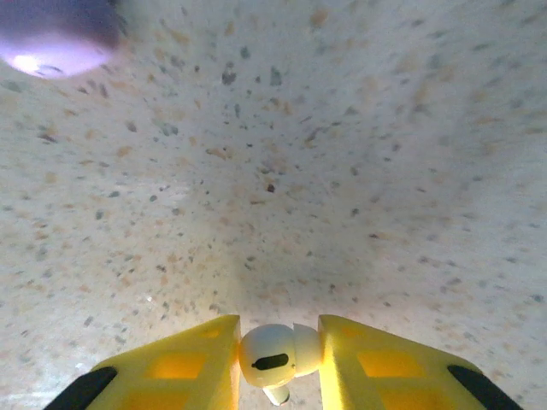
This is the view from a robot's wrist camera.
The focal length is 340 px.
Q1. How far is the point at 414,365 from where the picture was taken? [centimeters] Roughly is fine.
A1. 7 centimeters

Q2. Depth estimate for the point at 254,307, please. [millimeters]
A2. 101 millimeters

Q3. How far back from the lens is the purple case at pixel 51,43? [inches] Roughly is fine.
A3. 2 inches

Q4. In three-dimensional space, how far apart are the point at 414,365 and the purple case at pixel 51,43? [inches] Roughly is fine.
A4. 4 inches

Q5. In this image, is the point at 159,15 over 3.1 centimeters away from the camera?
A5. Yes

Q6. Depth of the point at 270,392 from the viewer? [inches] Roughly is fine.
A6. 4 inches

